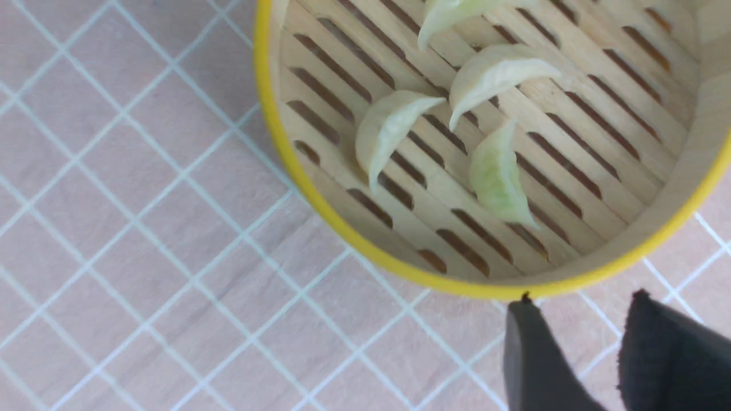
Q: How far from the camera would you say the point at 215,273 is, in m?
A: 0.301 metres.
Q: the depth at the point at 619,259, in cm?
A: 23.8 centimetres.
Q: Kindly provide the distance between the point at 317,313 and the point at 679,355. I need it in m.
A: 0.232 metres.
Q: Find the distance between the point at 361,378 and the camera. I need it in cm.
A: 30.3 centimetres.
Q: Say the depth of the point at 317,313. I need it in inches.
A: 11.9 inches.
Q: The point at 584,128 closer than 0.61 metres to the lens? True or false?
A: True.
